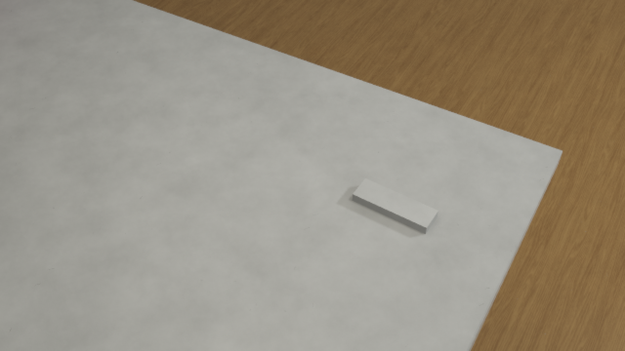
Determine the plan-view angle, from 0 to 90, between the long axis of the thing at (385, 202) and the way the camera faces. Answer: Approximately 58°.
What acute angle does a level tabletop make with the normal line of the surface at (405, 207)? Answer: Approximately 90°.
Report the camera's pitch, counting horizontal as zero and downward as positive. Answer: Approximately 46°.
